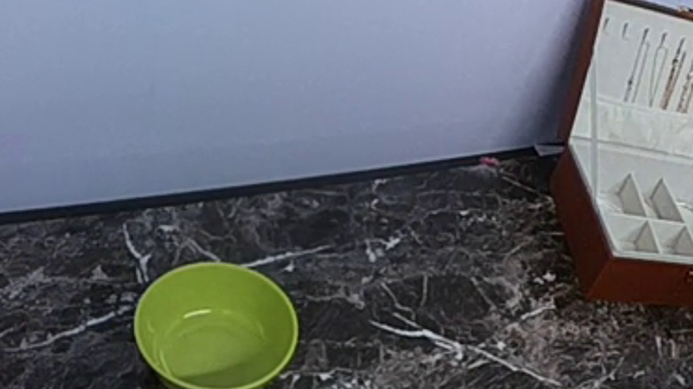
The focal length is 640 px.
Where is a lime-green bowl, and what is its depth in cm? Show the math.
Pixel: (213, 324)
Opposite edges: (162, 277), (268, 382)
Size in pixels = sqrt((268 - 162)**2 + (382 - 277)**2) = 149 px
Actual size ~ 10.8 cm
Depth = focal length * actual size / size in pixels = 640 * 10.8 / 149 = 46.4 cm
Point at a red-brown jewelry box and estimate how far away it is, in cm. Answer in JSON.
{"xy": [660, 231], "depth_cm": 59.1}
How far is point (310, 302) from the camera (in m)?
0.52
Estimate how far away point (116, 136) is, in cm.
56.5
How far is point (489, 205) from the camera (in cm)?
64.3
